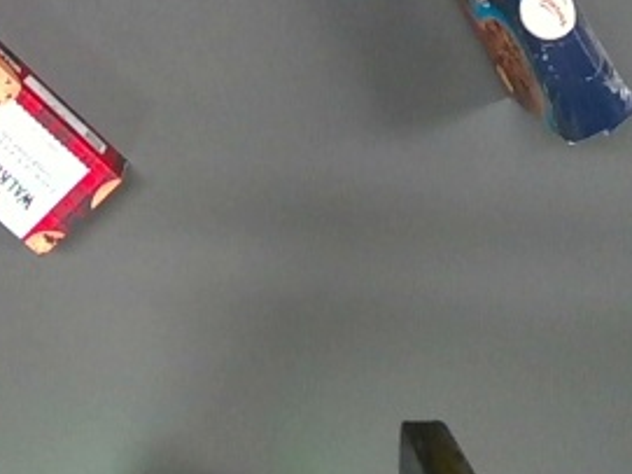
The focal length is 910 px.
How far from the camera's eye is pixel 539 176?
577 millimetres

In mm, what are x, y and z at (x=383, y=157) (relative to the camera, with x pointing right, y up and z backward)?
(40, 49, -557)

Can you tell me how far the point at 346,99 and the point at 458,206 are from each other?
0.329ft

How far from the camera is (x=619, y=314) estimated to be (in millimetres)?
619

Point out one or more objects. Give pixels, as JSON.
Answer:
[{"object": "navy cookie box", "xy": [530, 3]}]

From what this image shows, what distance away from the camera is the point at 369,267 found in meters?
0.589

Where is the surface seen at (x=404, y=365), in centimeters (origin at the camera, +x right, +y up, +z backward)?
(5.7, -8.3, -62.5)

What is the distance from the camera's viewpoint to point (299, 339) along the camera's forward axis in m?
0.609

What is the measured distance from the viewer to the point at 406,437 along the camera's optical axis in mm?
152

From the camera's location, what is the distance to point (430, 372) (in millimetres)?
629

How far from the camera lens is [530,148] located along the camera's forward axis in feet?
1.869

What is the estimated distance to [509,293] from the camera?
607 millimetres
